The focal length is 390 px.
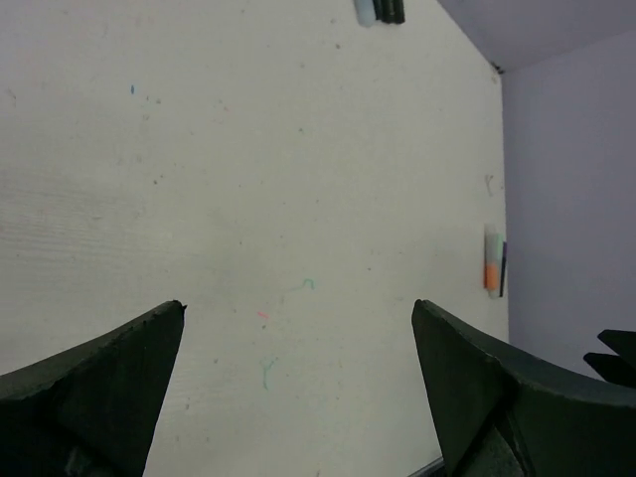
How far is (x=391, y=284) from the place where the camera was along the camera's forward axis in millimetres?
470

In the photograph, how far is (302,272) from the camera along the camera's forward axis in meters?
0.364

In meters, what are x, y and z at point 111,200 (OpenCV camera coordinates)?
(-0.136, -0.026, 0.246)

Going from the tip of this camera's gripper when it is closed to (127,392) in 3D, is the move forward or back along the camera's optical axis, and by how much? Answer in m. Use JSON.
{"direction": "back", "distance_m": 0.047}

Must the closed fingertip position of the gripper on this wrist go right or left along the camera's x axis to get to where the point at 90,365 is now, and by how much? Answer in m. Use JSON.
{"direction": "left", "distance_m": 0.044}

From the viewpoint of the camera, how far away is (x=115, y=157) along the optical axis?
0.249 meters

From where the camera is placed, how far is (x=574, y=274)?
744 mm

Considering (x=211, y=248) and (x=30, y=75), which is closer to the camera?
(x=30, y=75)

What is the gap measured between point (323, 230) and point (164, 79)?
19.2 cm

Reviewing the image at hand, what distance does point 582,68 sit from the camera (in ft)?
2.555

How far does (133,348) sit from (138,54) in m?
0.236

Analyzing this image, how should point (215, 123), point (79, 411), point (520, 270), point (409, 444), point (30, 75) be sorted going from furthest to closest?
point (520, 270) → point (409, 444) → point (215, 123) → point (30, 75) → point (79, 411)

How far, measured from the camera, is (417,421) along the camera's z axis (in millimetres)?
496

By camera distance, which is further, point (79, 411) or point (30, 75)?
point (30, 75)

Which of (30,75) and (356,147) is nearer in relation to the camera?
(30,75)

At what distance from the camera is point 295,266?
0.358m

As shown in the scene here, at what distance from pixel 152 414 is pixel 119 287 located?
152 mm

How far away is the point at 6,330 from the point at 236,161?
187mm

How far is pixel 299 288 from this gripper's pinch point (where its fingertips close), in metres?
0.214

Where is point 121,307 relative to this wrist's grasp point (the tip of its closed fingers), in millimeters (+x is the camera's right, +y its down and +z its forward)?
(-121, 18, 97)

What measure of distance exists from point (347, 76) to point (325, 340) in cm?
28.9

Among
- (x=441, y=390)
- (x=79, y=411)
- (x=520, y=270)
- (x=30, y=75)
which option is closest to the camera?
(x=79, y=411)

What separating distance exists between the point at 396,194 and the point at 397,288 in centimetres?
11.9

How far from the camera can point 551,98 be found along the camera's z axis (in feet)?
2.666

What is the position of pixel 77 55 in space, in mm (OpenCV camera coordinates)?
(-153, -115, 236)

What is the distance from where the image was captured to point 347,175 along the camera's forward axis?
423 mm

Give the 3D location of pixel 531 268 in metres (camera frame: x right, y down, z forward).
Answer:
(0.429, 0.056, 0.799)
